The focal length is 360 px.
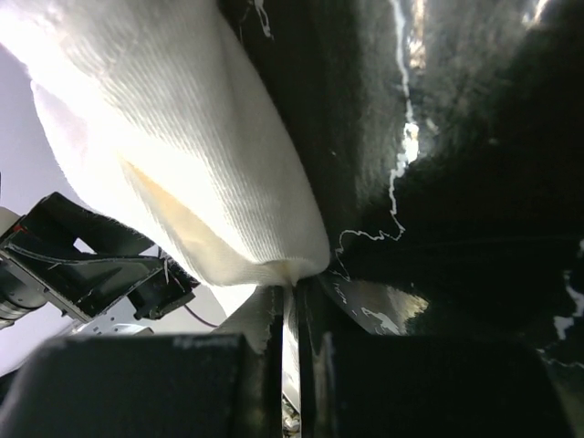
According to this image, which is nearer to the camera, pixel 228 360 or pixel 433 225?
pixel 228 360

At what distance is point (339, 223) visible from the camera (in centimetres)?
9.6

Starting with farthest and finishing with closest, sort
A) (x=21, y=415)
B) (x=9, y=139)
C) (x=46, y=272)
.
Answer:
(x=9, y=139), (x=46, y=272), (x=21, y=415)

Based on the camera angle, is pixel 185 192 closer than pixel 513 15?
No

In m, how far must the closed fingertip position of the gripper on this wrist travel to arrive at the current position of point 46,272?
0.265

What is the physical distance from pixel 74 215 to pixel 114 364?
39.5 centimetres

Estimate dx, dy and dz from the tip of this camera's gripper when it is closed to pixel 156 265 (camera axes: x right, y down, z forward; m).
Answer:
(-0.131, 0.021, 0.192)

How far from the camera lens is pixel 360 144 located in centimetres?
6.3

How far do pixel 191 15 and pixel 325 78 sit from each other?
0.033 metres

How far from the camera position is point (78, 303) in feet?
1.047

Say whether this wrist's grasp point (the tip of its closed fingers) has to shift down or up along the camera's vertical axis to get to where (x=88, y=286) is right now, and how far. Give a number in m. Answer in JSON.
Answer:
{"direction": "down", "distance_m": 0.040}

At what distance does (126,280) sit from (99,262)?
30mm

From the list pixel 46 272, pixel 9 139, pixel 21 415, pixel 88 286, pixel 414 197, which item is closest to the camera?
pixel 21 415

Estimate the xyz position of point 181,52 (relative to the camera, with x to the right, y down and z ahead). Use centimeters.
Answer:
(-2.3, -3.5, 7.2)

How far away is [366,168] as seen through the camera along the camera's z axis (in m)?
0.067

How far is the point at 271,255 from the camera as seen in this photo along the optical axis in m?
0.101

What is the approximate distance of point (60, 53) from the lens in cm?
6.9

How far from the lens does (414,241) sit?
69 mm

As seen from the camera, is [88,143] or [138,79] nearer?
[138,79]

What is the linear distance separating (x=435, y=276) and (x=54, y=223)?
15.47 inches

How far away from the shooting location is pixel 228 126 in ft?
0.265

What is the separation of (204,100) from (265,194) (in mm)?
27

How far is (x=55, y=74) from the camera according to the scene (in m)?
0.073

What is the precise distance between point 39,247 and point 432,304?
1.100 feet

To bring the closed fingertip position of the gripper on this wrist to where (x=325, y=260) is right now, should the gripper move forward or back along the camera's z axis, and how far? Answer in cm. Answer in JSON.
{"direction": "back", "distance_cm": 3.5}

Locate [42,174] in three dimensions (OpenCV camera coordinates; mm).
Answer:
(-484, -92, 676)

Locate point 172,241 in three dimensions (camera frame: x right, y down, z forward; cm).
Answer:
(-3.5, 0.5, 10.3)
